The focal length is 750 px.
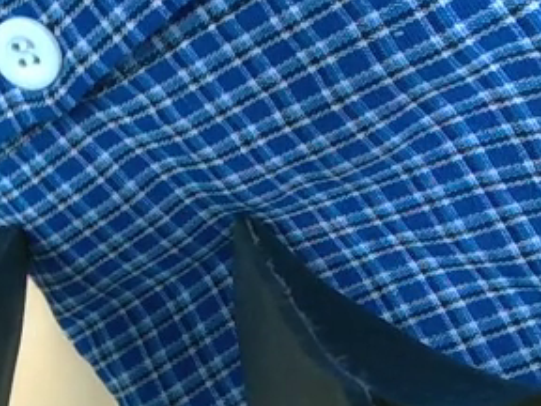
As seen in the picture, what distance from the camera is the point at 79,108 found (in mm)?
129

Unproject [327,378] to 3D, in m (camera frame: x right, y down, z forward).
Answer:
(0.005, 0.017, 0.075)

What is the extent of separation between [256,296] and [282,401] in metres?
0.023

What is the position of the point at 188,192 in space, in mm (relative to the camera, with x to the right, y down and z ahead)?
(-16, -2, 139)

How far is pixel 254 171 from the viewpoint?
136 millimetres

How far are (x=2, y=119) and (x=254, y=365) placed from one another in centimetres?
6.1

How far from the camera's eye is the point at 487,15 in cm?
11.8

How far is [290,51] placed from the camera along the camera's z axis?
0.123 metres

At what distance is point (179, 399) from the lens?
6.02 inches

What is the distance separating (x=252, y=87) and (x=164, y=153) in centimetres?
2.1

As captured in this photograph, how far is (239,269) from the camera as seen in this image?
5.34 inches

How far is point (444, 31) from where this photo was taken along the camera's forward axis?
0.393 feet

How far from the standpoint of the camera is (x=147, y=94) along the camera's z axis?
12.7cm

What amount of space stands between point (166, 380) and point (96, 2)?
7.7 centimetres

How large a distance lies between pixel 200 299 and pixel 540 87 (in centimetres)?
7.3

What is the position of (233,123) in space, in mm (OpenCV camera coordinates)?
(-7, -14, 130)

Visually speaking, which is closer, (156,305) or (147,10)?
(147,10)

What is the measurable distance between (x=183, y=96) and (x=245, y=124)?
0.039 ft

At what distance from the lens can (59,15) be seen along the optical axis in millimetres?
121
